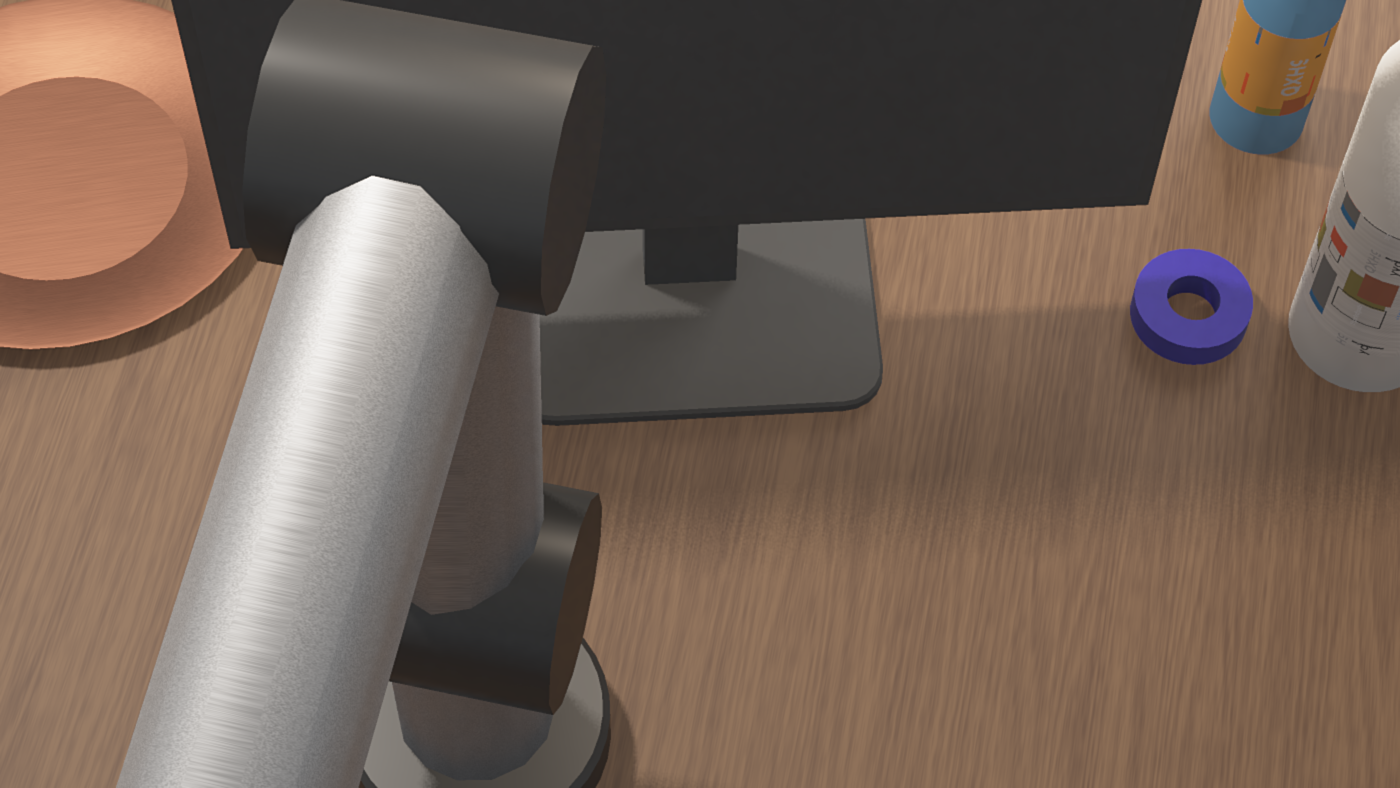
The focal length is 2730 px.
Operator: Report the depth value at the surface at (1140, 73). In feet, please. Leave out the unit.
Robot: 4.9
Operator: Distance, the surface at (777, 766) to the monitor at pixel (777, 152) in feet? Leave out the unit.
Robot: 1.1
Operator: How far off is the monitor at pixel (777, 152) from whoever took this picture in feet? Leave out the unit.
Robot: 5.0
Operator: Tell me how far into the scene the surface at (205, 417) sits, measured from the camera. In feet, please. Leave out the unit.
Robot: 5.3
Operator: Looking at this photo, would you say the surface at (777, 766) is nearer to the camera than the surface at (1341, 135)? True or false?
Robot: true
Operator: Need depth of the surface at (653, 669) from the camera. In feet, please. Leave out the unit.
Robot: 5.0
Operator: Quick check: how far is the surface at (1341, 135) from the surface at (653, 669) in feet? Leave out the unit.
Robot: 1.9
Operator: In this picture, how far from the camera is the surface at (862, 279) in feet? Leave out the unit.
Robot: 5.4
